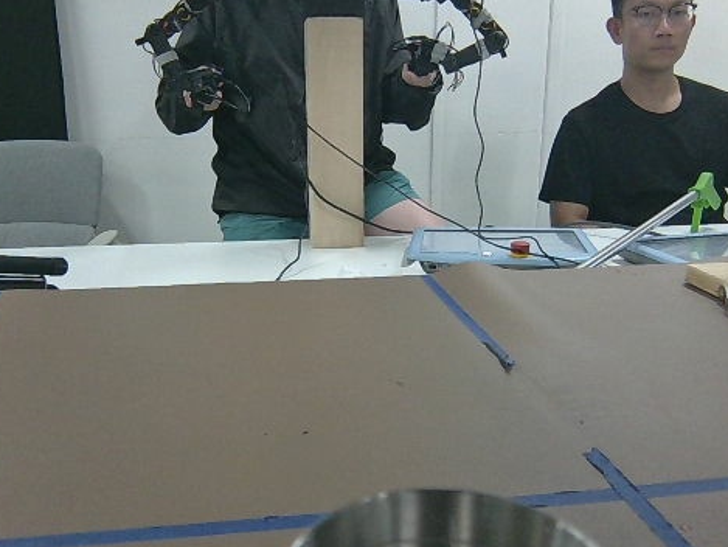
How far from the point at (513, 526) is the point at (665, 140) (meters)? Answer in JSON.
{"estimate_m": 1.842}
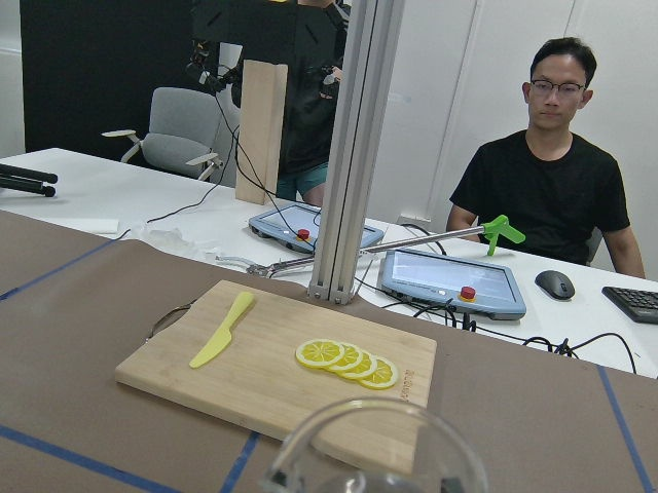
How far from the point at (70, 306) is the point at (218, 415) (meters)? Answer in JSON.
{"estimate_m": 0.290}
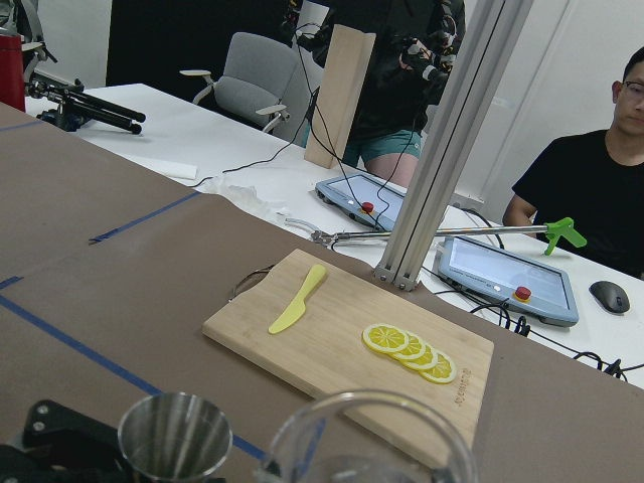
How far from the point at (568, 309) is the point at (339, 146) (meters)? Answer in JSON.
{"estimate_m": 0.774}
